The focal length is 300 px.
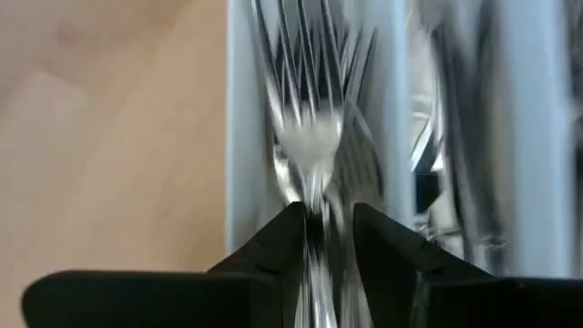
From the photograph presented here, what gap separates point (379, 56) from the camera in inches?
4.92

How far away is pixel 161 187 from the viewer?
0.14 m

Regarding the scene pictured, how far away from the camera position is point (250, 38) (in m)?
0.13

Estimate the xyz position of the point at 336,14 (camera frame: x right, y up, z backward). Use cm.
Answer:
(1.9, 6.9, -13.3)

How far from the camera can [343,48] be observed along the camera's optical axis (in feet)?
0.43

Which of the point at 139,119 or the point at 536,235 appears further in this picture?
the point at 139,119

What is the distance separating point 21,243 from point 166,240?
0.07 meters

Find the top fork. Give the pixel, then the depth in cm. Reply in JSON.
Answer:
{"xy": [310, 137], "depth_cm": 12.5}

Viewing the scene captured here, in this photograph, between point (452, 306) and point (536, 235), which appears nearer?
point (452, 306)

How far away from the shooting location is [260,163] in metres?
0.12

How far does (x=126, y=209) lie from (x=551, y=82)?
19.5cm

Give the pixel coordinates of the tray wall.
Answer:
[241,137]

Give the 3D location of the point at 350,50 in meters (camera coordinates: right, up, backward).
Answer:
(0.025, 0.051, -0.130)

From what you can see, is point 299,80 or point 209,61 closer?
point 299,80

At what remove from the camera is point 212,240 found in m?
0.14

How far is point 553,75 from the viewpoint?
12.0cm

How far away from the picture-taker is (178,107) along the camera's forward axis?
14.6 cm

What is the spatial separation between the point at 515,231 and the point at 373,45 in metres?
0.10

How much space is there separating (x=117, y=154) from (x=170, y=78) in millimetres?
45
